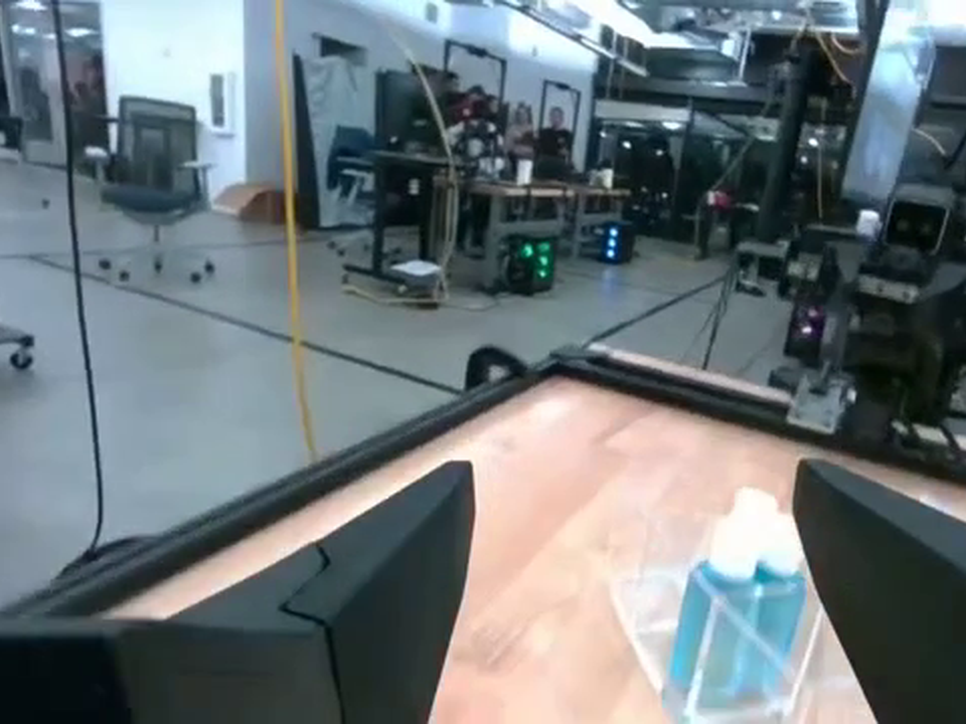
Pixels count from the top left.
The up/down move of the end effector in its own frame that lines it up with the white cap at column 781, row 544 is 13.0 cm down.
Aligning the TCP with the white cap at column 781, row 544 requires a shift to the right.
